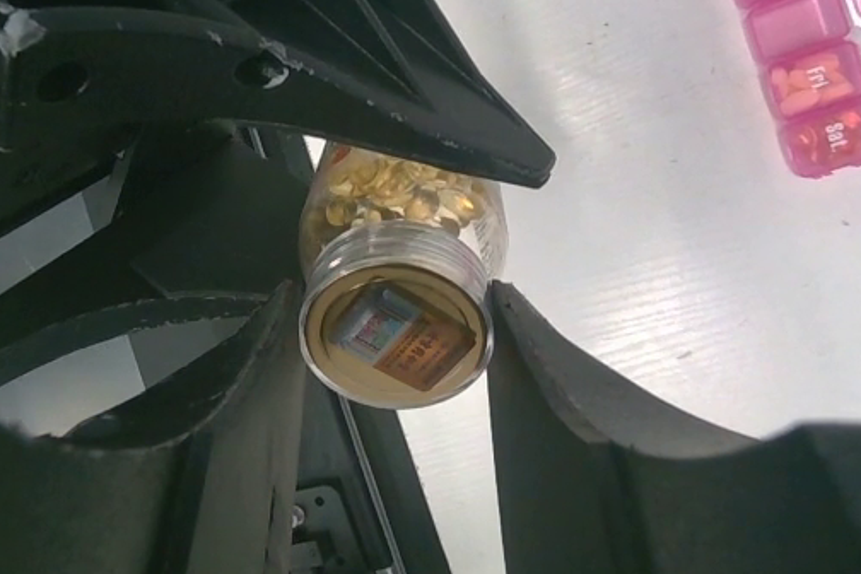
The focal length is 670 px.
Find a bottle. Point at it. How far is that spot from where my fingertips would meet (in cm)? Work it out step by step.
Where the fingertips would meet: at (400, 299), depth ~ 14.9 cm
Bottle: at (402, 238), depth ~ 13.1 cm
Forward = object depth - fingertip depth = 13.1 - 14.9 = -1.8 cm
Right of the fingertips ~ 0.0 cm
Down from the fingertips ~ -1.4 cm
Straight-line distance = sqrt(forward**2 + right**2 + down**2) = sqrt((-1.8)**2 + 0.0**2 + (-1.4)**2) = 2.3 cm
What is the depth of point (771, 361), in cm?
34.1
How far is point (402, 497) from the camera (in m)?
0.41
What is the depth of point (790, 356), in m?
0.34
